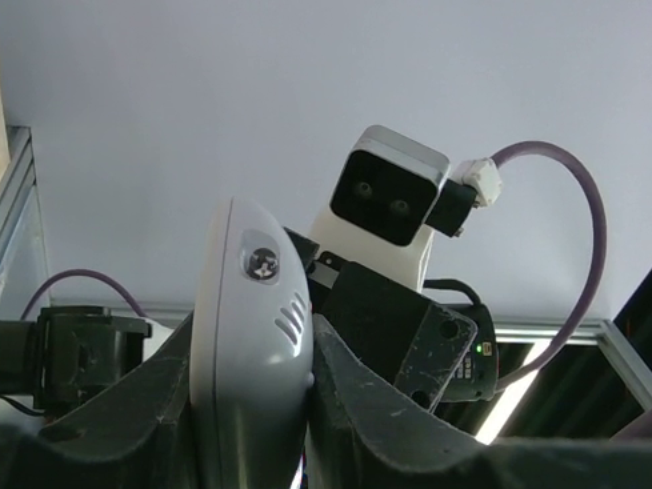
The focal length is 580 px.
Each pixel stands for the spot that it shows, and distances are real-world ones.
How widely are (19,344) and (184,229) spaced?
35.9cm

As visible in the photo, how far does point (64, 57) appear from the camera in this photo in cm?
60.1

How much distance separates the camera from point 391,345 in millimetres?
247

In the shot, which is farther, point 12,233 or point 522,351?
point 522,351

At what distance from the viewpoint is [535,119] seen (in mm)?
762

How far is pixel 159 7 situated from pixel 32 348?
37.2 cm

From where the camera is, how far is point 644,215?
0.899 metres

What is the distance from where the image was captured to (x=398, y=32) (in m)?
0.657

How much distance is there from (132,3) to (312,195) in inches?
12.75

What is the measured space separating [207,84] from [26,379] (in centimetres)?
38.0

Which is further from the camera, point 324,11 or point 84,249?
point 84,249

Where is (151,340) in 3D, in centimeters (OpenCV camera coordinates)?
(-14.8, 8.1, 47.2)

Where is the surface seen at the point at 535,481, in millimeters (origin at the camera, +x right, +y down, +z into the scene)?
(12, 14, 34)

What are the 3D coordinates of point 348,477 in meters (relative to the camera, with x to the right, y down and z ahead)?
(0.003, 0.028, 0.071)

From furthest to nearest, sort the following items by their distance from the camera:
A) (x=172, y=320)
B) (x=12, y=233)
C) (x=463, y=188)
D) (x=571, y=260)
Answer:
(x=571, y=260) > (x=172, y=320) > (x=12, y=233) > (x=463, y=188)

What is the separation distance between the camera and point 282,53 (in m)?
0.645

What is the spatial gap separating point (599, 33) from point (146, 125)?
0.538 meters

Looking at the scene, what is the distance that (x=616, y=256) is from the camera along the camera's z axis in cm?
94.5

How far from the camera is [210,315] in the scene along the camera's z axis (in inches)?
3.54

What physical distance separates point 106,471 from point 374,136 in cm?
23.0

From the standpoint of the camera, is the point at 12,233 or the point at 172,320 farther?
the point at 172,320

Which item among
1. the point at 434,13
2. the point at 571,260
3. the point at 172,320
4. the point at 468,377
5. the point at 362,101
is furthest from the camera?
the point at 571,260

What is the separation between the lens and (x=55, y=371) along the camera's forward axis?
0.417 m
